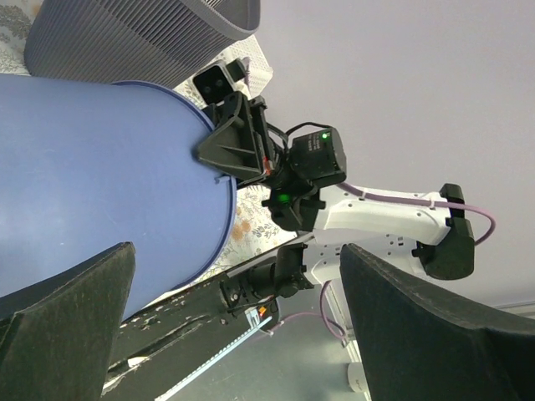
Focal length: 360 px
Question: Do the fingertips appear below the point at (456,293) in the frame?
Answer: No.

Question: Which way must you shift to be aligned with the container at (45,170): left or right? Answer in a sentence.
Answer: Pretty sure it's left.

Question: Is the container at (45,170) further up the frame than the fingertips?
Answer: Yes.

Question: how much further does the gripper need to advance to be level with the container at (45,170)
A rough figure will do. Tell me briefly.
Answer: 70 millimeters along the approach axis.

